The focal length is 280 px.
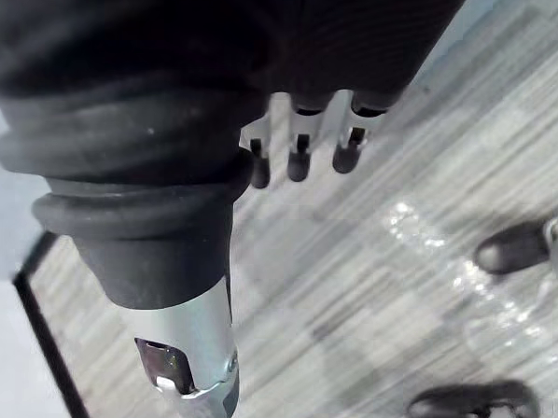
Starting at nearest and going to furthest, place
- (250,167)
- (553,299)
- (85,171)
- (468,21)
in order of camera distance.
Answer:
1. (85,171)
2. (250,167)
3. (553,299)
4. (468,21)

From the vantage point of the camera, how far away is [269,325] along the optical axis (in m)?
0.61

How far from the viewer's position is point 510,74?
456 millimetres

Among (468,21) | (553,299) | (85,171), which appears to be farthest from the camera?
(468,21)

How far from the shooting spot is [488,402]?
44.2cm

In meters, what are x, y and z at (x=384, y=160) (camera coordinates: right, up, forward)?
(0.198, 0.090, 0.533)

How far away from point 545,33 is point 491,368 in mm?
536

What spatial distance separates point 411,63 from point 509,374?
22.30 inches

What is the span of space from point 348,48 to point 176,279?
7.0cm

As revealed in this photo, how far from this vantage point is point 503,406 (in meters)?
0.43

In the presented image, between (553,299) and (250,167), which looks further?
(553,299)

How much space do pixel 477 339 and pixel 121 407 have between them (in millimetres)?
915

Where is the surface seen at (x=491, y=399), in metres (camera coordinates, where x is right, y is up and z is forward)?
(0.339, -0.305, 0.442)

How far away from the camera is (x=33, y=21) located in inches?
1.30

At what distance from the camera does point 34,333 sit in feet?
2.99

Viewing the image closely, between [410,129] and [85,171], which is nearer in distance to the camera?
[85,171]

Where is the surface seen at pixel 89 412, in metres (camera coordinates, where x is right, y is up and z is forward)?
(-0.593, -0.637, 0.853)

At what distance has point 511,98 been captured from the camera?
453 millimetres

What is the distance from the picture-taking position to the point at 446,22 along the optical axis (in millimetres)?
70

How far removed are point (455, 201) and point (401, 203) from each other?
84mm

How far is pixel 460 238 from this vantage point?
0.48 m

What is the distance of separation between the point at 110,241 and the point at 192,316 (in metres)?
0.03
